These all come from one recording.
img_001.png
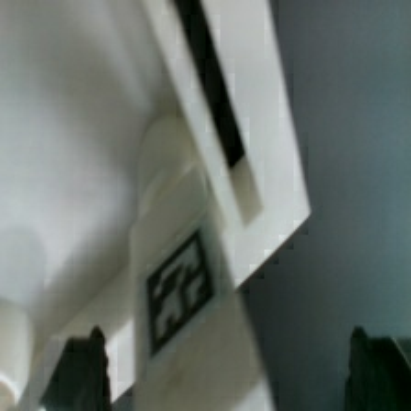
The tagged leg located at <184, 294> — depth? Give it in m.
0.085 m

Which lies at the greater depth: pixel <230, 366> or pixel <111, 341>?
Pixel <111, 341>

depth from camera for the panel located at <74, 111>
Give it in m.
0.132 m

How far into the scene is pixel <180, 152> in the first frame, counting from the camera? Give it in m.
0.125 m

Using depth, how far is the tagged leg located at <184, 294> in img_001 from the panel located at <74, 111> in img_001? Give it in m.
0.081 m

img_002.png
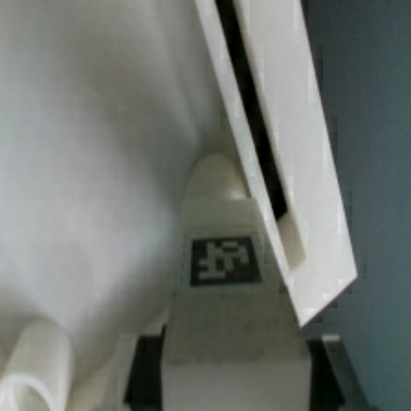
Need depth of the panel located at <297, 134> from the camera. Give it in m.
0.120 m

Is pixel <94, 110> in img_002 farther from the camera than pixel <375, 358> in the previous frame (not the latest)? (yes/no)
Yes

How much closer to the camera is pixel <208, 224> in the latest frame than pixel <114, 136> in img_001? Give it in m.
0.045 m

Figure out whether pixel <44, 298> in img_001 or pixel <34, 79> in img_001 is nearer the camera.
Pixel <34, 79> in img_001

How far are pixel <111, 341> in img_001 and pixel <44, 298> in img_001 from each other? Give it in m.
0.045 m

